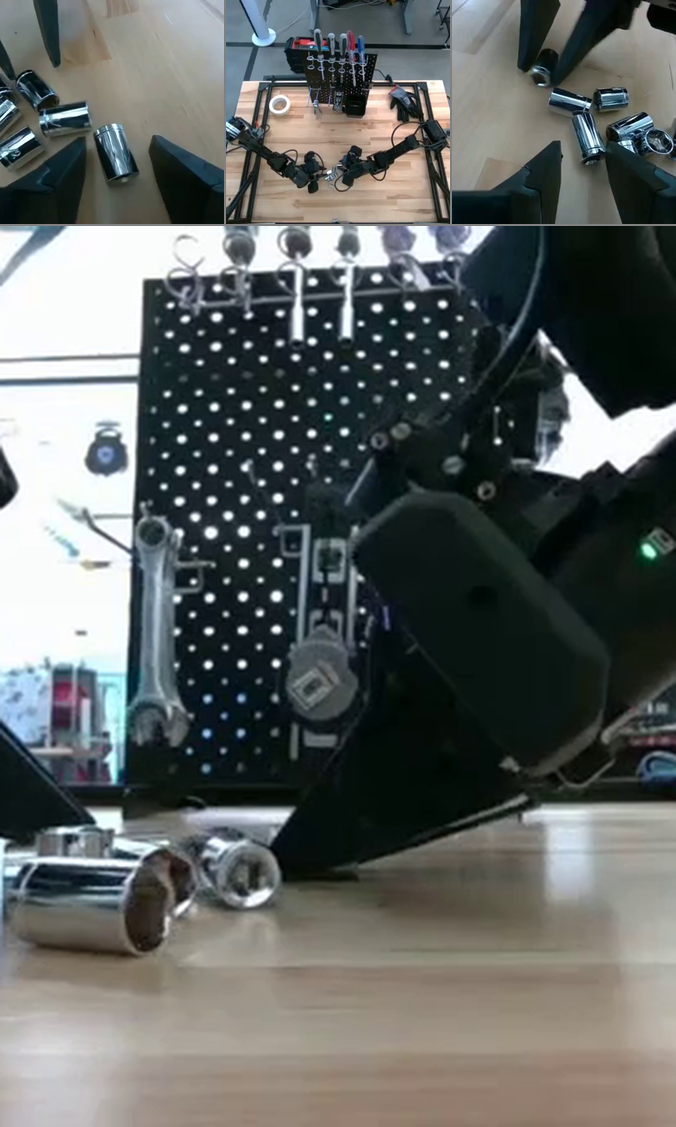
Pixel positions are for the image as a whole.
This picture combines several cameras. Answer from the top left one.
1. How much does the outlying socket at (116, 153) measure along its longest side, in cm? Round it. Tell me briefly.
My estimate is 3 centimeters.
